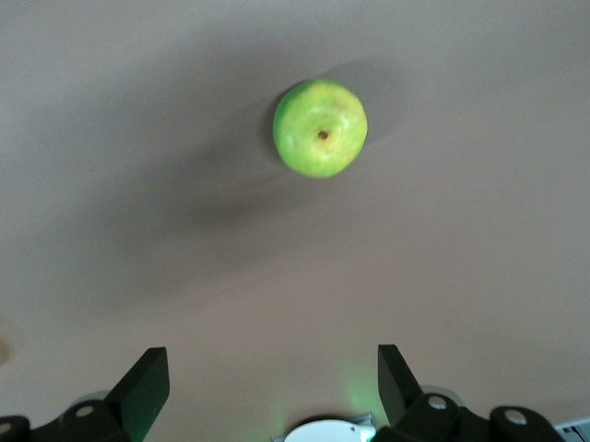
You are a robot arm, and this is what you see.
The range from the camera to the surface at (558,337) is 536mm.
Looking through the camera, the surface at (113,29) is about 291mm away.
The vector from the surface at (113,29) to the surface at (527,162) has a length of 418mm.
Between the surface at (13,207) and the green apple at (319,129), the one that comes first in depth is the green apple at (319,129).
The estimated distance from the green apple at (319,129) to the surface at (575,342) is 551mm.
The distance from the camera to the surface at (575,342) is 544mm.
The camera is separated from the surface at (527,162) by 378mm.
